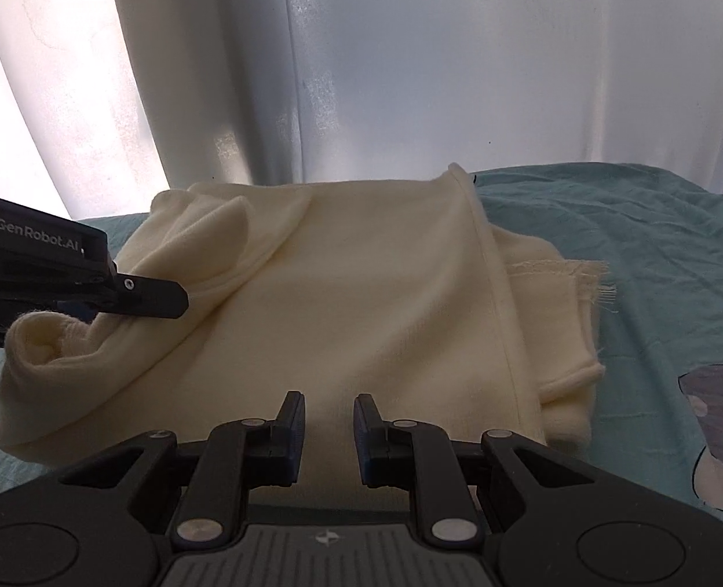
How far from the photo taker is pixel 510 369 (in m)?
0.17

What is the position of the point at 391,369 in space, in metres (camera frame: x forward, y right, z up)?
(0.177, 0.013, -0.031)

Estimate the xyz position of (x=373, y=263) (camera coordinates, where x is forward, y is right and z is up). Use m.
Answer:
(0.251, 0.007, 0.017)

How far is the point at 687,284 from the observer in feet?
0.75

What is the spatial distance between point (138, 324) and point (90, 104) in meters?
0.38

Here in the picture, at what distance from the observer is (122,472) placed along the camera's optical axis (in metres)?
0.07

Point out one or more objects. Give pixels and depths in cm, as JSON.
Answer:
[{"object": "teal bedsheet", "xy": [657, 270], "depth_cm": 24.3}, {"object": "cream knit garment", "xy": [357, 292], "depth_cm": 22.6}]

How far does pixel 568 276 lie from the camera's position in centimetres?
21.3

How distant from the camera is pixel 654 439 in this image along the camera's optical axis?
15.6 cm

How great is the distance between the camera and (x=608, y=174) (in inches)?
14.69

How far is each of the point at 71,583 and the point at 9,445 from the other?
0.15m

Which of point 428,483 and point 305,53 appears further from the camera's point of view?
point 305,53

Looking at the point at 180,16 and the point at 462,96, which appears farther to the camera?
the point at 462,96

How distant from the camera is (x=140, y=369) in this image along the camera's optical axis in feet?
0.54

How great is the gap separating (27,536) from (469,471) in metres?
0.08

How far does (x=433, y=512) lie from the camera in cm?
6.1

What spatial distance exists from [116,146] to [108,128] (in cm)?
2.5

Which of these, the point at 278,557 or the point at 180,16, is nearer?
the point at 278,557
